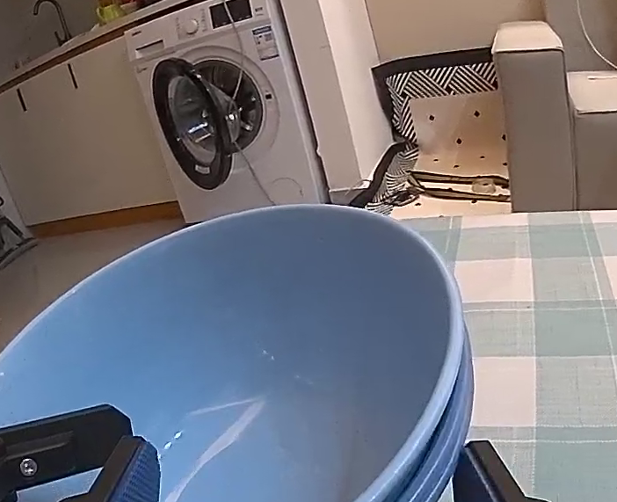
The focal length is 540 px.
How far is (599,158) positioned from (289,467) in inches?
54.39

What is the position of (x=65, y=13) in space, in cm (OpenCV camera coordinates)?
(-127.5, -130.1, 247.1)

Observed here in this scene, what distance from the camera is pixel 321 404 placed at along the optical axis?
187mm

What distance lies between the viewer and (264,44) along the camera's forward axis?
1.674m

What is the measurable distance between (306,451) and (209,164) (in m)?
1.738

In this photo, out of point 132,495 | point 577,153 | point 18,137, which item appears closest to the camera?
point 132,495

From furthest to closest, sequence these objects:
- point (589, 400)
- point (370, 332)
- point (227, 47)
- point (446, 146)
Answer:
point (446, 146) → point (227, 47) → point (589, 400) → point (370, 332)

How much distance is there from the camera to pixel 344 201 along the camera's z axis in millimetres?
1838

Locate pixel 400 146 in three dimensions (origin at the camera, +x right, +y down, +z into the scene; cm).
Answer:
(37.6, -43.4, 217.6)

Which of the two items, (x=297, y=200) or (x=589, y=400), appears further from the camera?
(x=297, y=200)

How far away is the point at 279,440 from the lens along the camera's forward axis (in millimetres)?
187

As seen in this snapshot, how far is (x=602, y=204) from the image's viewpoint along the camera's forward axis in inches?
52.54

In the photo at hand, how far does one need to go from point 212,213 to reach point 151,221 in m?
0.454

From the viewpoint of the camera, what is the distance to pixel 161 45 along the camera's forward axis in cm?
178.1

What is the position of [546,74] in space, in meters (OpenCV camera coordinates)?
(0.595, -0.460, 1.220)

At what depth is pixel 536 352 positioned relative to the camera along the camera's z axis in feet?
1.231

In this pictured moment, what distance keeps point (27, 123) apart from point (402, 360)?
8.756ft

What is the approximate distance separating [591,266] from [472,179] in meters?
1.488

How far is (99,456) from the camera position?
0.147 m

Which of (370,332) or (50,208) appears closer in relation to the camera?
(370,332)

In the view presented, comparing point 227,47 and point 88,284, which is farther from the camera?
point 227,47

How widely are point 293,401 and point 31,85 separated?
253.8 cm

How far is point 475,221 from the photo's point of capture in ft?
1.939
